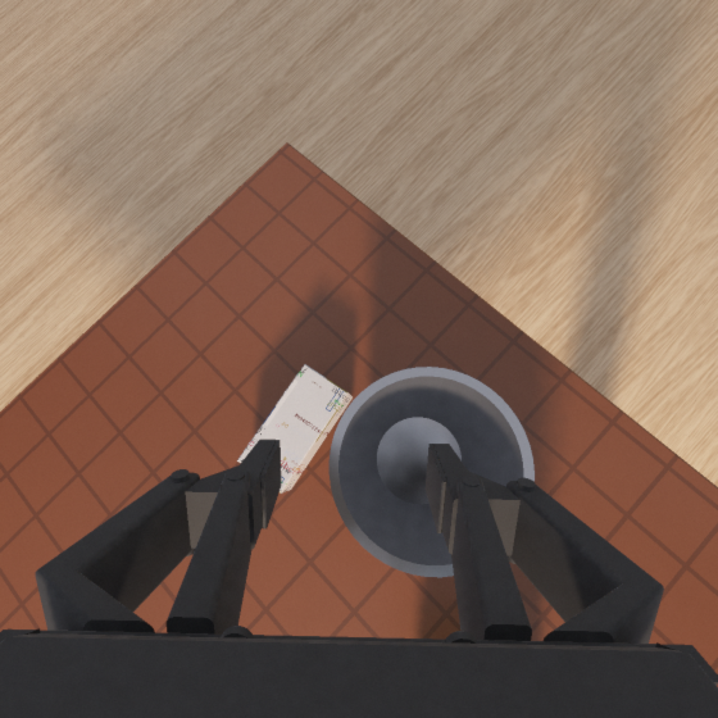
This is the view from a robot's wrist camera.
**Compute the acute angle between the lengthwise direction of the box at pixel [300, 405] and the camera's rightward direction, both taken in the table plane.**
about 56 degrees

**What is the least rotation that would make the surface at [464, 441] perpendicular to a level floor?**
about 16 degrees

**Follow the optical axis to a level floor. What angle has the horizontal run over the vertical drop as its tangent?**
about 14 degrees

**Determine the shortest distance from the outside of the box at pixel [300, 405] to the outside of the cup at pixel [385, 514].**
about 23 mm

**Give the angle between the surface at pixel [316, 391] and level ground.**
about 0 degrees

